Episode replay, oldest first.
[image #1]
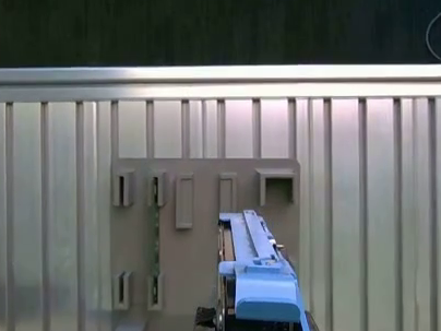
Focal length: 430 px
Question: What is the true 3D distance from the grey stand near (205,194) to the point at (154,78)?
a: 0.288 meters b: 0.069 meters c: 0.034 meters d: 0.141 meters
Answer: d: 0.141 meters

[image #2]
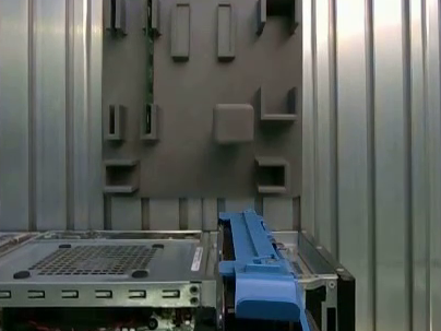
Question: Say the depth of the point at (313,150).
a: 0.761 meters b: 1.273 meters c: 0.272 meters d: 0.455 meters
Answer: d: 0.455 meters

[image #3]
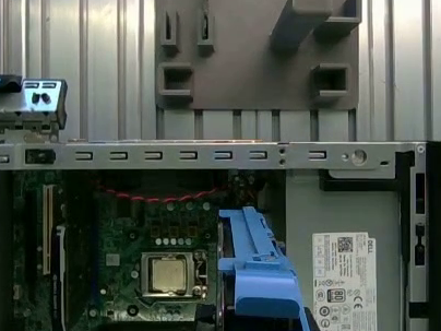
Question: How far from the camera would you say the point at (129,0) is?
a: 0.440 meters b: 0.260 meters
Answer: a: 0.440 meters

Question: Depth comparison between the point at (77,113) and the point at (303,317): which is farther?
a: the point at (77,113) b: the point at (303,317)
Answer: a: the point at (77,113)

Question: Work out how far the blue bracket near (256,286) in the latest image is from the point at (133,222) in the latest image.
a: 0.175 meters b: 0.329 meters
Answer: b: 0.329 meters

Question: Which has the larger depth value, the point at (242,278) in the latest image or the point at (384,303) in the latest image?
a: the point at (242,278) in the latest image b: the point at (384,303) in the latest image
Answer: b: the point at (384,303) in the latest image

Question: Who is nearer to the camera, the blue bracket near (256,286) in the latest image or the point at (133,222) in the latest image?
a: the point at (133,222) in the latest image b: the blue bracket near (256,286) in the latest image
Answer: b: the blue bracket near (256,286) in the latest image

